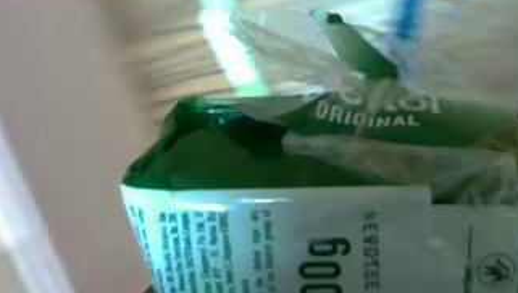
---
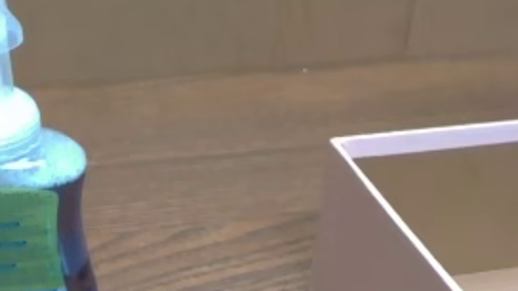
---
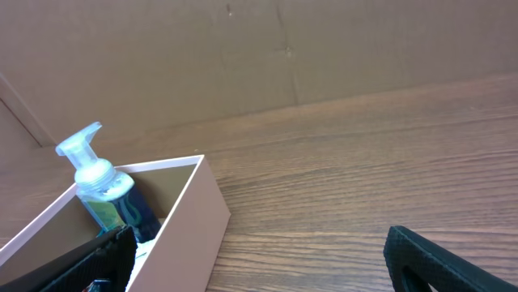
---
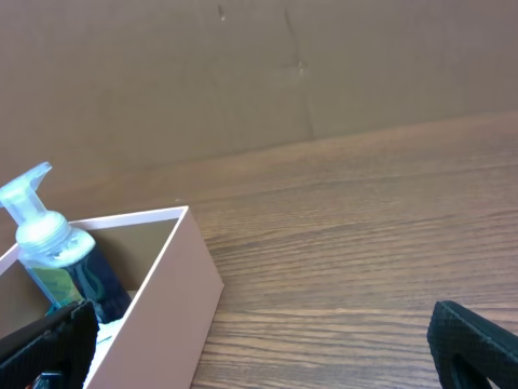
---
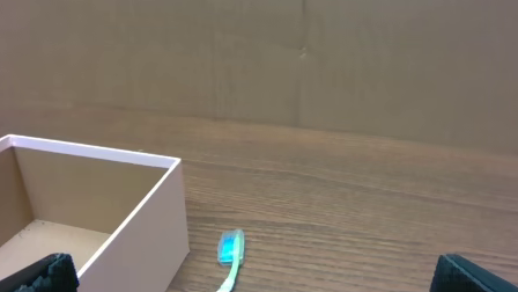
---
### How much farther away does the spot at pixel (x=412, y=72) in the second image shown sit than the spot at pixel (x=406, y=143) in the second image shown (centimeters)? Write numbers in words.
thirty-five centimetres

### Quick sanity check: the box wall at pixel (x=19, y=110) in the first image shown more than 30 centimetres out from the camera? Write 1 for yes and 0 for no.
0

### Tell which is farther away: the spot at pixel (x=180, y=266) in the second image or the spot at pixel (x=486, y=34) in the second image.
the spot at pixel (x=486, y=34) in the second image

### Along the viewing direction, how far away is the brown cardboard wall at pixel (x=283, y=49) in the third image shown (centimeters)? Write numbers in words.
fifty-seven centimetres

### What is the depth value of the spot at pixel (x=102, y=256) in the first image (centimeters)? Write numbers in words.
twenty-three centimetres

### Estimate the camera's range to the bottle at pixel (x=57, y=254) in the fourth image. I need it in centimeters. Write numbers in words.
thirty-one centimetres

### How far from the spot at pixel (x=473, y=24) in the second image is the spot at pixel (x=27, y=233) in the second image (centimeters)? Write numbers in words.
fifty-seven centimetres

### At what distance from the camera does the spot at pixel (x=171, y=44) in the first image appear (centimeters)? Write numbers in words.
twenty-eight centimetres

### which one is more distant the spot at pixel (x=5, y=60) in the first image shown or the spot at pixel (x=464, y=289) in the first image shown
the spot at pixel (x=5, y=60) in the first image shown

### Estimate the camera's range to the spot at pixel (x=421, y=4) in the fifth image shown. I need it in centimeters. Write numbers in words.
fifty-three centimetres

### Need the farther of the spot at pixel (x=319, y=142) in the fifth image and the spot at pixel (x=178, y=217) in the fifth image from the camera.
the spot at pixel (x=319, y=142) in the fifth image

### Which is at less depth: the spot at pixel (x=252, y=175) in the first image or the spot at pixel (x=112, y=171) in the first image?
the spot at pixel (x=252, y=175) in the first image

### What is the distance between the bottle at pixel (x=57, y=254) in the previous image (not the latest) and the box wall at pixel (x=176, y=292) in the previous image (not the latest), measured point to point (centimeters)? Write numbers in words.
twelve centimetres

